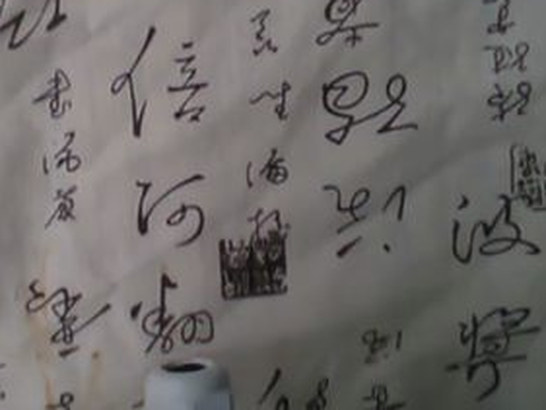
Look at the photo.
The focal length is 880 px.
| sensor-to-surface at [61, 154] distance (cm) | 39.4 |
| distance between the surface at [12, 407] and the surface at [164, 251] (cm) | 10.2 |
| viewer distance to the surface at [164, 251] (cm) | 40.4 |
| the surface at [214, 138] range from camera (cm) | 40.2 |
| range to the surface at [218, 183] (cm) | 40.5 |
| the surface at [96, 238] depth (cm) | 39.9 |
